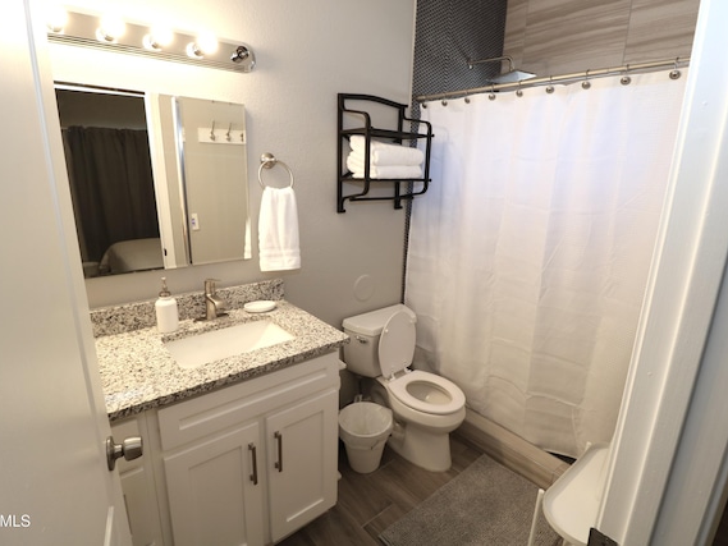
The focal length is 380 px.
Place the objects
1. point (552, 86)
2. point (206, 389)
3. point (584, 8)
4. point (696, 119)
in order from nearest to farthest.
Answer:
point (696, 119), point (206, 389), point (552, 86), point (584, 8)

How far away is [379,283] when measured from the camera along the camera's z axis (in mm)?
2327

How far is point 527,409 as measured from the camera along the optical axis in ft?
6.75

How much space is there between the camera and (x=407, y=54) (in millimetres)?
2080

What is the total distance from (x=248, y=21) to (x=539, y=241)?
1612mm

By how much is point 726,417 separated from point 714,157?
269 millimetres

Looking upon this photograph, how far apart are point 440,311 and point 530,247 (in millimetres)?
662

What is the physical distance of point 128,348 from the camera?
4.31ft

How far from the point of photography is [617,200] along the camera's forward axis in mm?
1647

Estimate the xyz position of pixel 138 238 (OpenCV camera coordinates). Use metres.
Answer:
(-0.87, -0.13, 1.44)

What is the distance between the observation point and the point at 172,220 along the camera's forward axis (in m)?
1.51

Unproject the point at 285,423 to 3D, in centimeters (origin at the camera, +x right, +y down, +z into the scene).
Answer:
(-29, 55, 139)

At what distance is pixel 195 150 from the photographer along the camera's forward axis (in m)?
1.51

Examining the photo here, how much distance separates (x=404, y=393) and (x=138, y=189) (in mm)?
1557

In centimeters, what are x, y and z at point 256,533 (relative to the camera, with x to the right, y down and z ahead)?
(-40, 97, 141)

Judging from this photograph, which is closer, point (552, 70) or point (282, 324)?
point (282, 324)

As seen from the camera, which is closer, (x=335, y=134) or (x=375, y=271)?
(x=335, y=134)

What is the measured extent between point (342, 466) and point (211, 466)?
0.99 meters

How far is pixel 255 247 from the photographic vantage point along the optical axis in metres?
1.74

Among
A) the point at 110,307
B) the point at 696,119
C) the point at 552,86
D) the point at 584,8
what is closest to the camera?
the point at 696,119

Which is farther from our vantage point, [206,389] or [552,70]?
[552,70]

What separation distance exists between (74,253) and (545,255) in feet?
6.05

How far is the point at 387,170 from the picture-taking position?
1891 millimetres
